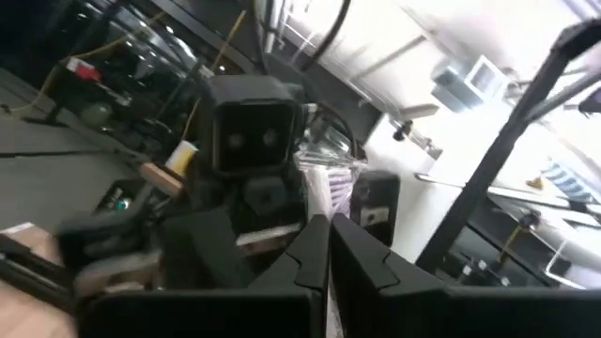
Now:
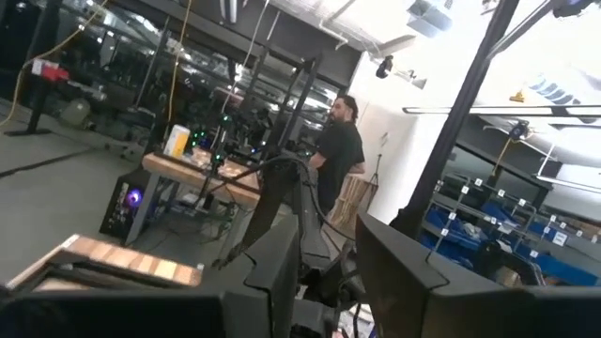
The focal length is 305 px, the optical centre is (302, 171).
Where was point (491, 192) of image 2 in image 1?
[494, 279]
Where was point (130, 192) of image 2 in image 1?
[121, 198]
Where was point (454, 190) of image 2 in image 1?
[456, 269]
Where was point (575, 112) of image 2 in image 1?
[594, 209]
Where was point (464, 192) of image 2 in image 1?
[465, 272]
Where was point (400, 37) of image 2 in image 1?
[423, 104]
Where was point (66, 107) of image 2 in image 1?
[89, 107]
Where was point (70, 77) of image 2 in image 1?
[101, 80]
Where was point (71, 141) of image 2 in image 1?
[84, 139]
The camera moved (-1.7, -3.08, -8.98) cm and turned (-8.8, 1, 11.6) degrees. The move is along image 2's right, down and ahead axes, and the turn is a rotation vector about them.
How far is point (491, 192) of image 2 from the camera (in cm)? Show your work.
In image 1: (494, 279)
Lens distortion: small
Without the rotation = (494, 279) rotated by (8.8, -1, -11.6) degrees = (493, 190)
Disparity in x = 493 - 491 = 2 px, too small to triangulate
Estimated depth ≈ 496.9 cm
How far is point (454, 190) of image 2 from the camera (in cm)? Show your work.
In image 1: (456, 269)
Lens distortion: small
Without the rotation = (456, 269) rotated by (8.8, -1, -11.6) degrees = (456, 188)
Disparity in x = 456 - 454 = 2 px, too small to triangulate
Estimated depth ≈ 490.8 cm
